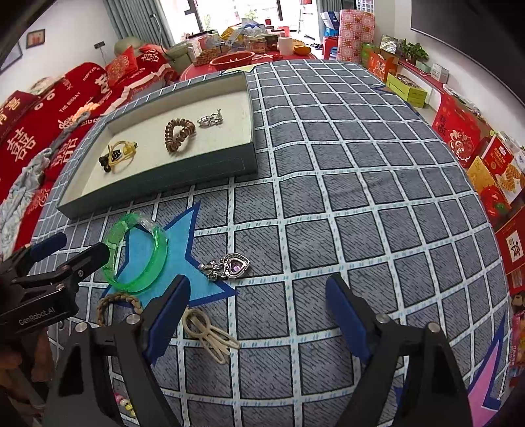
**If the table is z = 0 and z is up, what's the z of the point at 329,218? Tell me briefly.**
It's 0.0 cm up.

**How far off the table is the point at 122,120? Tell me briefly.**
It's 2.4 cm up.

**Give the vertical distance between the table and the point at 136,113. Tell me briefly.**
Its height is 2.2 cm.

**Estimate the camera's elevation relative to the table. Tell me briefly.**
It's 13.5 cm up.

